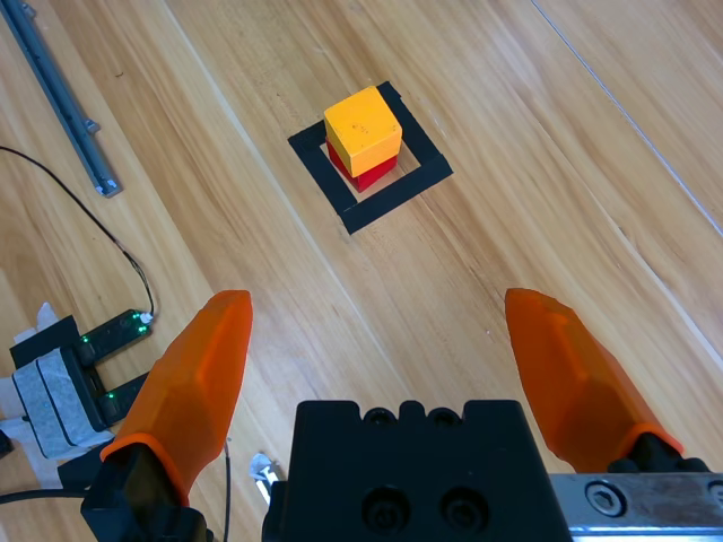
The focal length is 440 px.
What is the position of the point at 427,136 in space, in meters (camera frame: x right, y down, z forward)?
(0.057, -0.124, 0.379)

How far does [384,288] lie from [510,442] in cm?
28.3

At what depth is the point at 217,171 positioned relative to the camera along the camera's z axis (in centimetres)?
37.8

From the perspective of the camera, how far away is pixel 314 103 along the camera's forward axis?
0.386 metres

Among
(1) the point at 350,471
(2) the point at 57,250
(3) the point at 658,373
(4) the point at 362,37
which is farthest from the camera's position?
(4) the point at 362,37

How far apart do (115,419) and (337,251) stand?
0.213 metres

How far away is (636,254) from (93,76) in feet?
1.627

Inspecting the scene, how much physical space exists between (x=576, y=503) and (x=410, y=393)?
275 millimetres

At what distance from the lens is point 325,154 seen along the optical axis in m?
0.378

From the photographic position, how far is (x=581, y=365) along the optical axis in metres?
0.103

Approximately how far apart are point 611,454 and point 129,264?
1.213 ft

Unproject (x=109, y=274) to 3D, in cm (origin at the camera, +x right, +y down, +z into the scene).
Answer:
(-20.9, -0.5, 36.4)

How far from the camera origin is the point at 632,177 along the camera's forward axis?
1.207ft

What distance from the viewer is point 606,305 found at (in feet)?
1.151

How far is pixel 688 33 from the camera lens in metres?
0.389

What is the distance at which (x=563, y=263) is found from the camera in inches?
14.06

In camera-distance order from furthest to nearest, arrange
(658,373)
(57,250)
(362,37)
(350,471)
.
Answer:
(362,37), (57,250), (658,373), (350,471)

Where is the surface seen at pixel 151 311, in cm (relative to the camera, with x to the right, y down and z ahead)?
(-17.0, 2.5, 35.8)

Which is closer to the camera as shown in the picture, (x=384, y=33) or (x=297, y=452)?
(x=297, y=452)

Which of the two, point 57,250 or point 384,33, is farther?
point 384,33

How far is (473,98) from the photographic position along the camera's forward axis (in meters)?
0.383

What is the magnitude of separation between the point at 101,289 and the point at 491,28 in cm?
40.8

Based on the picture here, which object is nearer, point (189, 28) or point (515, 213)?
point (515, 213)
